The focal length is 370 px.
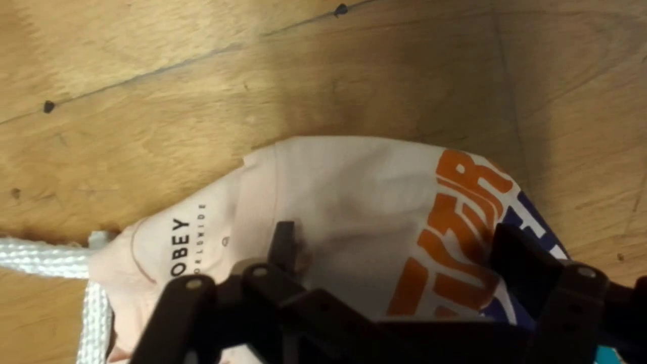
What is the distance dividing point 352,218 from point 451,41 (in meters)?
0.097

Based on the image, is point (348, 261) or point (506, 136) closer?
point (348, 261)

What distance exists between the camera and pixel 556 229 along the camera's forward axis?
201 millimetres

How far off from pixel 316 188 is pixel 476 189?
0.230 ft

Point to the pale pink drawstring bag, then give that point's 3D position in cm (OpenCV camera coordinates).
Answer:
(354, 222), at (1.2, 1.6, 15.4)

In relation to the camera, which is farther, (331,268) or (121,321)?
(121,321)

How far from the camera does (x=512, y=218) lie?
0.161 meters

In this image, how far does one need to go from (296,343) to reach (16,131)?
17.4 centimetres

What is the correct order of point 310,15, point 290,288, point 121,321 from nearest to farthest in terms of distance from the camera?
point 290,288, point 310,15, point 121,321

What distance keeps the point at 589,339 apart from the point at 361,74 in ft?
0.443

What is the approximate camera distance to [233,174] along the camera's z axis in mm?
178

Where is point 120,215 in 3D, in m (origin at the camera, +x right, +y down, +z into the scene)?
(-0.104, 0.016, 0.188)

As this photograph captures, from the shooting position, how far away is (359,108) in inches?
7.11

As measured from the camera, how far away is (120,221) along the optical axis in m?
0.189

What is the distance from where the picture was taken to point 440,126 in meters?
0.184

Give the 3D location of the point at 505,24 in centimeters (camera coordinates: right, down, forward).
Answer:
(8.5, -7.5, 17.4)

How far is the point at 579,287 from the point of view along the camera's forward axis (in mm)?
107

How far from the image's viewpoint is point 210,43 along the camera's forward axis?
0.171m
